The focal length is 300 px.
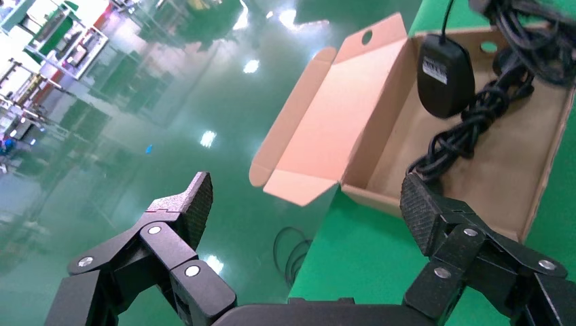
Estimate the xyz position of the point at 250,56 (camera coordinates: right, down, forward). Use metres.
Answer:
(-0.301, -0.864, 2.321)

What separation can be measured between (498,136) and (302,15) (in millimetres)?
2179

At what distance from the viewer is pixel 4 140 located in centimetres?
451.1

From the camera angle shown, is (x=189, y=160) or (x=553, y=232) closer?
(x=553, y=232)

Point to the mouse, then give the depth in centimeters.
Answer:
(445,68), 28.1 centimeters

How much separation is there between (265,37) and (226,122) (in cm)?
79.6

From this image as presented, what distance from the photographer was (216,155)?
1994 millimetres

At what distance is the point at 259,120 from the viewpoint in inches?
75.51

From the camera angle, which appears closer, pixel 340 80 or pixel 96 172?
pixel 340 80

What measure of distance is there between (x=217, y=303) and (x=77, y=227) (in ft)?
10.265

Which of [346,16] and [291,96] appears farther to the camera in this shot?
[346,16]

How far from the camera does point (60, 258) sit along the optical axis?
8.025ft

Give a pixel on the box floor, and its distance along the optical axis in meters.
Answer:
[497,166], 0.310 meters

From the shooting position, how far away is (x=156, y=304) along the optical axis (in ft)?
4.876

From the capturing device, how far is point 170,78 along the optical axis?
9.604 feet

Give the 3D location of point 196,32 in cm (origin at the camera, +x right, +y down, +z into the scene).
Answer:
(-97.0, -141.7, 310.1)

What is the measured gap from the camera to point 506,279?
9.5 cm

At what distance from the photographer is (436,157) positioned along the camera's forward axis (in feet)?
1.110

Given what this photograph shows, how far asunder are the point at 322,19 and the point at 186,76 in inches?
55.23
